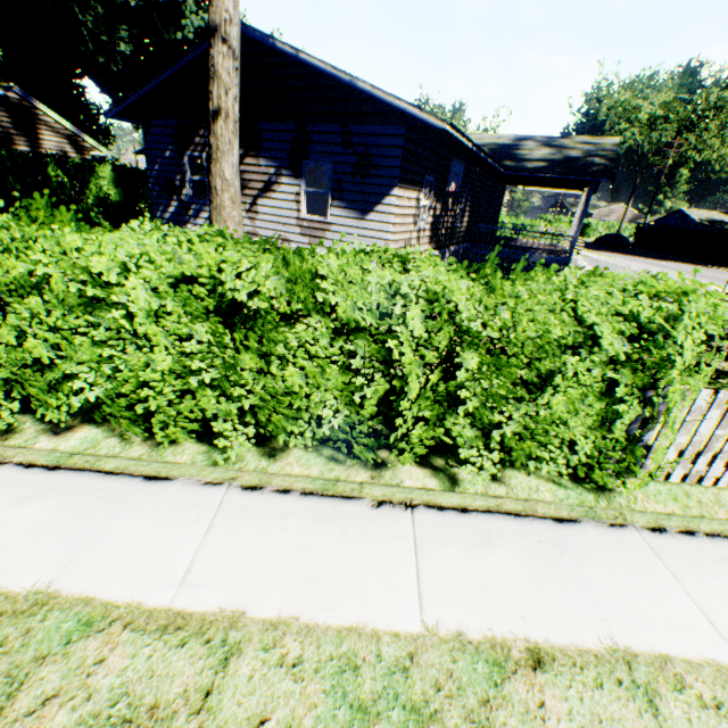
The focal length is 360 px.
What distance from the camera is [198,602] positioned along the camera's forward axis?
8.36 feet

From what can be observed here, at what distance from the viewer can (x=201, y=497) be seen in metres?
3.39

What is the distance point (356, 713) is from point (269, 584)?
988 millimetres

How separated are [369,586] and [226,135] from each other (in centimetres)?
870

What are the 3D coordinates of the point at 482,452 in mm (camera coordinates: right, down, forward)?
(1245, 923, 3812)

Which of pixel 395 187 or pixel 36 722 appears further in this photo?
pixel 395 187

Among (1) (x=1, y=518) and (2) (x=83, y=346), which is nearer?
(1) (x=1, y=518)

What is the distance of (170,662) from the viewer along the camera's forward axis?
2213 mm

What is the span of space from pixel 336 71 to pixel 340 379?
29.9 feet

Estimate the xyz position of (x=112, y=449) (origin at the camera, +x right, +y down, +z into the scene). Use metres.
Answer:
(-2.76, 0.94, 3.98)

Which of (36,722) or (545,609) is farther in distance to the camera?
(545,609)

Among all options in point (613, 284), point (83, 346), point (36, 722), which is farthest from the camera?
point (613, 284)

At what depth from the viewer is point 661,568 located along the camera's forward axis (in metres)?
3.19

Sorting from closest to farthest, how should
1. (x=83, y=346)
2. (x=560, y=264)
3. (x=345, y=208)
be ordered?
1. (x=83, y=346)
2. (x=345, y=208)
3. (x=560, y=264)

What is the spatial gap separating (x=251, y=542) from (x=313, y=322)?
1958mm

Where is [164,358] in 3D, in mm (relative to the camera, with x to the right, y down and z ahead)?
(-1935, -50, 3527)

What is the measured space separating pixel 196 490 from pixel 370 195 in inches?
360

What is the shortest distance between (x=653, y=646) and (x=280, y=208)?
1239cm

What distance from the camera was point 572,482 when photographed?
4.25 metres

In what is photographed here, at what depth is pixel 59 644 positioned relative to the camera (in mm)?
2240

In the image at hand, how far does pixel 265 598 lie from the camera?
8.59 ft

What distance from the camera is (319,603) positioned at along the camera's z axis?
103 inches

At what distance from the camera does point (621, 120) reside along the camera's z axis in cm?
6719
